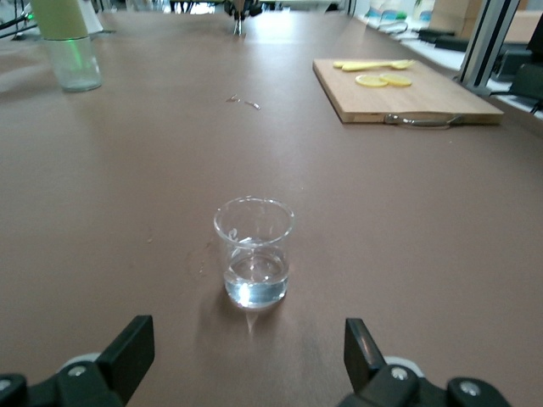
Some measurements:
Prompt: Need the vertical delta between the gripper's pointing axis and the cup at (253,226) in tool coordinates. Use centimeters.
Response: up by 2.7

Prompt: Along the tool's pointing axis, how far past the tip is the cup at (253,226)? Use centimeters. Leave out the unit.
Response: 12.5

